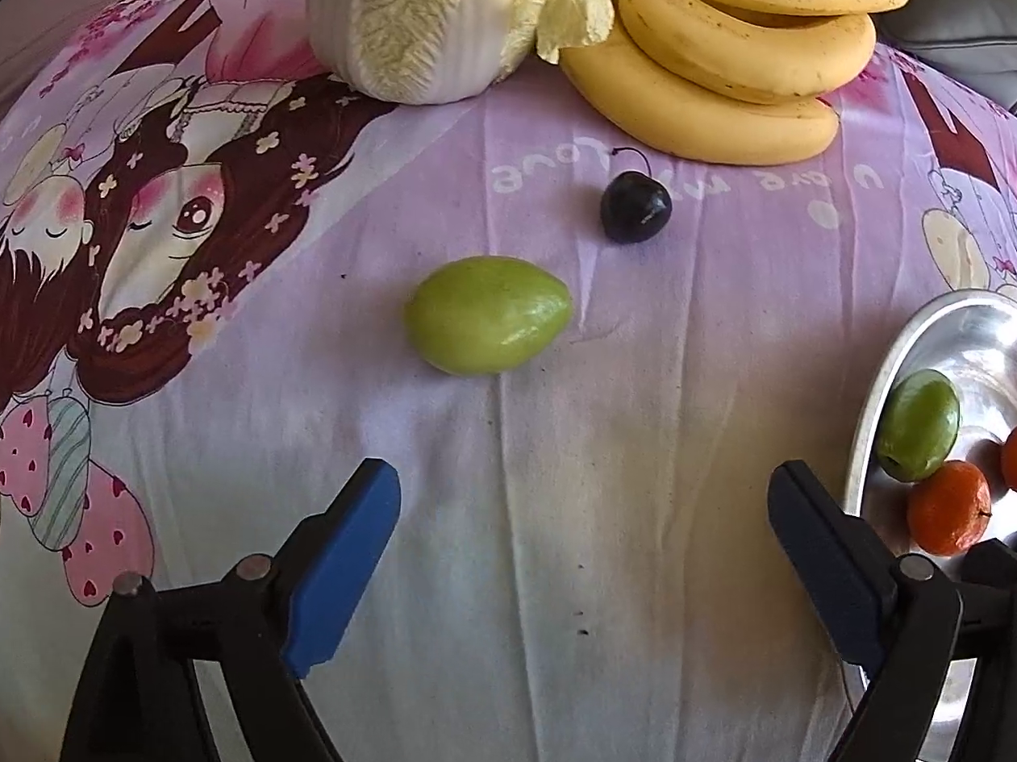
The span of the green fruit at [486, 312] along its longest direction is 2.1 inches.
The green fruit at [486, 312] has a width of 1.5 inches.
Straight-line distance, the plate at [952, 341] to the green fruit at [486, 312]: 8.4 inches.
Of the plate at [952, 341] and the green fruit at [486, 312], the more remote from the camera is the plate.
